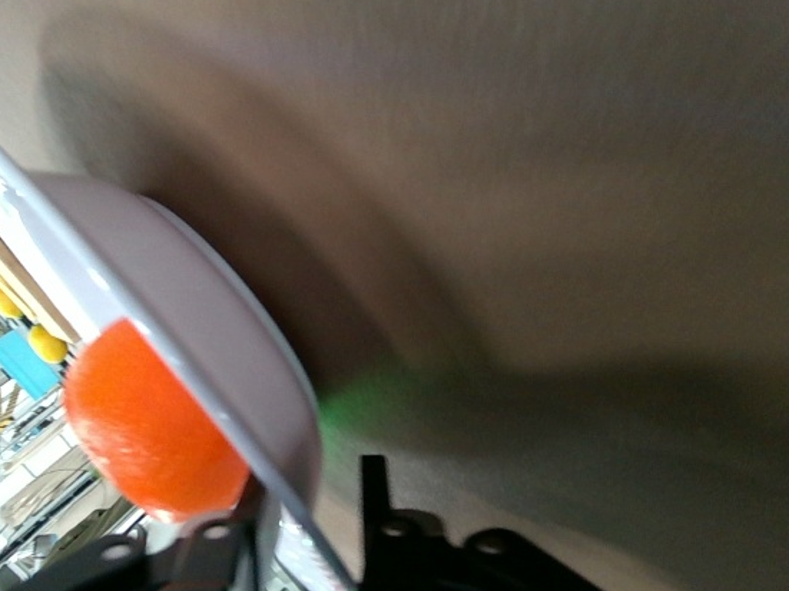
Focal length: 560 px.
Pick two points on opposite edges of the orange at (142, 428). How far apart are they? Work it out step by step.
Actual span ≈ 5.5 cm
Edge pixels: (81, 355), (210, 510)
Span in the image = √((210 - 81)² + (510 - 355)²) = 202 px
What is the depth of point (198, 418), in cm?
13.6
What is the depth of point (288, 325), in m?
0.17
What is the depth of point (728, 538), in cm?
9.1
